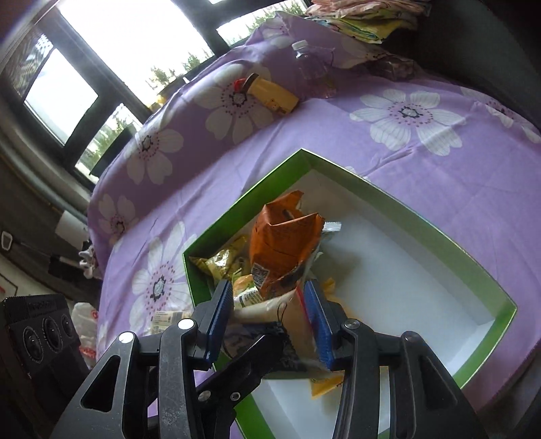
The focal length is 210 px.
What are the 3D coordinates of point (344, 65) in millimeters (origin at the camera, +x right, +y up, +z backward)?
(199, 440, -397)

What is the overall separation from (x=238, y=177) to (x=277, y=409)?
38.8cm

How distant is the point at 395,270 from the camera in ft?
0.58

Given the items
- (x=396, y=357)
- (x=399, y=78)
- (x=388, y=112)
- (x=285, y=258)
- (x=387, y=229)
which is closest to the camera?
(x=396, y=357)

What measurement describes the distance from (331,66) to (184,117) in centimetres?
42.1

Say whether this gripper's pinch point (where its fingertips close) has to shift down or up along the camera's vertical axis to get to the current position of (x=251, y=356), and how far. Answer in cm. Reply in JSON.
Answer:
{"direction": "down", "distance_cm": 2.6}

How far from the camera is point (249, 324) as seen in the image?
0.11 meters

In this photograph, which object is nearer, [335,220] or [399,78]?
[335,220]

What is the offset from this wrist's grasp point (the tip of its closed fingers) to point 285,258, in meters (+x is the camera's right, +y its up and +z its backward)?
(0.010, 0.017, -0.015)

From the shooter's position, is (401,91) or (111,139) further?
(111,139)

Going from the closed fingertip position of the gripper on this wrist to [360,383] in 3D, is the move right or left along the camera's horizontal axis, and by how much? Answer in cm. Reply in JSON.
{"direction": "right", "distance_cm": 2.7}

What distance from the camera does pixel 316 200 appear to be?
27.5cm

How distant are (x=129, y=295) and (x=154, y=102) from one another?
3.765 feet

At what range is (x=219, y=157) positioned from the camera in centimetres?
50.6

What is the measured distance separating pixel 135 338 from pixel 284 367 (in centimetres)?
8.7

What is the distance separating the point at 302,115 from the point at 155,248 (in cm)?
44.9

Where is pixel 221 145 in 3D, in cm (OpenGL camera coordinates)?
(-13.0, 23.7, -53.1)

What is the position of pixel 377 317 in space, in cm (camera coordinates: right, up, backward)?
(10.2, -8.1, -16.4)

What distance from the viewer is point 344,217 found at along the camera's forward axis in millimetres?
240

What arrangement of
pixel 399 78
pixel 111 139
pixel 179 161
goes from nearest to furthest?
pixel 399 78 < pixel 179 161 < pixel 111 139

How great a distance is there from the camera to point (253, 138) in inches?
18.64

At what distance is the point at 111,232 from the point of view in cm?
63.5

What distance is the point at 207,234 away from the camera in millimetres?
249

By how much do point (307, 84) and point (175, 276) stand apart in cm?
53.7

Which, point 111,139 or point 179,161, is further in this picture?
point 111,139

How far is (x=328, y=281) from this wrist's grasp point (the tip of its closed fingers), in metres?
0.08

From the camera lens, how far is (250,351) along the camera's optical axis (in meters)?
0.09
